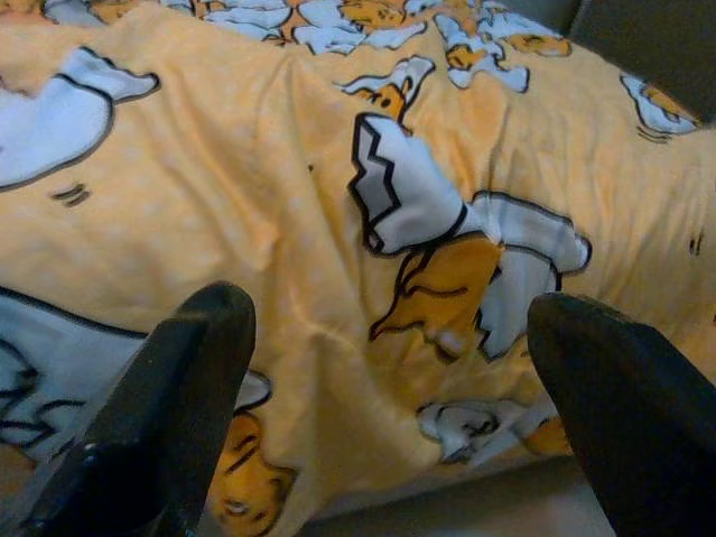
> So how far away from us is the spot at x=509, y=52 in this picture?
61.5 cm
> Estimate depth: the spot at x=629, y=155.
47.0 cm
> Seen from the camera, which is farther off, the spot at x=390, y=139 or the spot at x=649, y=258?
The spot at x=649, y=258
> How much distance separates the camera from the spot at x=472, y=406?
47.4 cm
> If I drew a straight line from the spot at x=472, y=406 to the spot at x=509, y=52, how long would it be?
47.1 cm
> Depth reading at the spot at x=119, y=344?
31.9 cm
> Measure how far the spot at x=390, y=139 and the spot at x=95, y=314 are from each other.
24.0 cm
